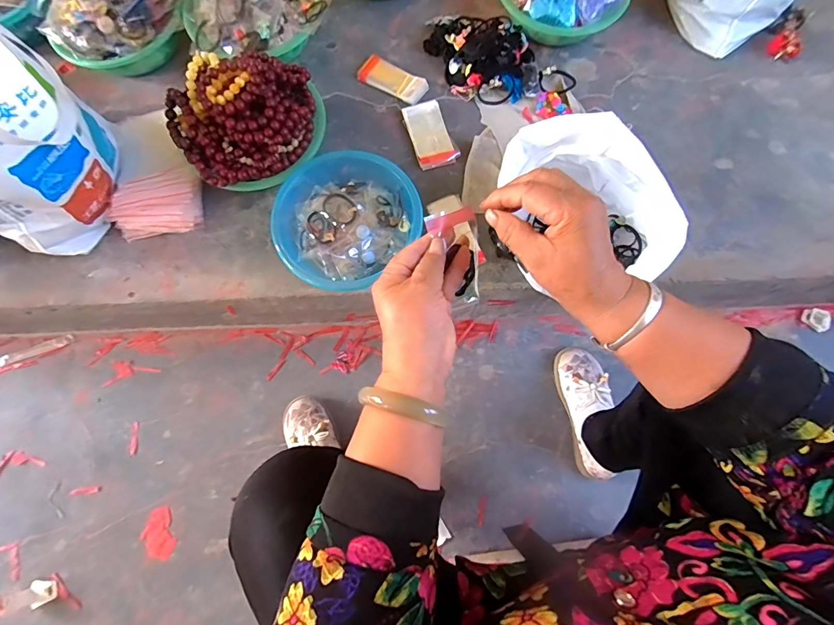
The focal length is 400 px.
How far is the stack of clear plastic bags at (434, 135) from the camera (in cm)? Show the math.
Edge pixels: (420, 103), (442, 166)
Physical size ≈ 11.9 cm
Apparent size = √((442 - 420)² + (166 - 103)²) = 67 px
Distance from the camera = focal length × physical size / apparent size = 400 × 11.9 / 67 = 71.0 cm
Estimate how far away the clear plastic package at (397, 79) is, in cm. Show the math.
Edge pixels: (362, 65), (424, 95)
Physical size ≈ 12.9 cm
Apparent size = √((424 - 362)² + (95 - 65)²) = 69 px
Distance from the camera = focal length × physical size / apparent size = 400 × 12.9 / 69 = 74.8 cm
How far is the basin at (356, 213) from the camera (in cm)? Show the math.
Edge pixels: (269, 220), (423, 220)
Physical size ≈ 24.6 cm
Apparent size = 423 - 269 = 154 px
Distance from the camera = focal length × physical size / apparent size = 400 × 24.6 / 154 = 63.9 cm
